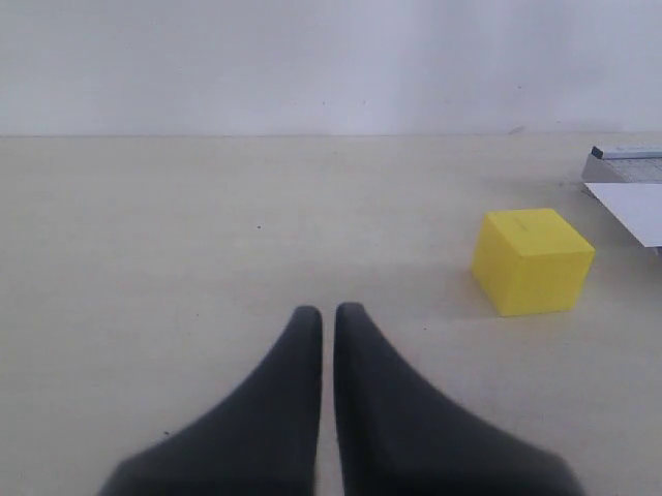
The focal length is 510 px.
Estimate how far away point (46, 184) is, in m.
0.534
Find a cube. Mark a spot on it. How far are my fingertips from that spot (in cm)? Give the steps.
Where the fingertips would meet: at (336, 360), depth ≈ 12.0 cm
Cube: at (532, 258), depth ≈ 36.4 cm
Ahead = object depth - fingertip depth = 36.4 - 12.0 = 24.4 cm
Right of the fingertips ≈ 14.3 cm
Down from the fingertips ≈ -0.8 cm
Straight-line distance = √(ahead² + right² + down²) = √(24.4² + 14.3² + (-0.8)²) = 28.3 cm
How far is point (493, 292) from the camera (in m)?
0.404
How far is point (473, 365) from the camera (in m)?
0.351
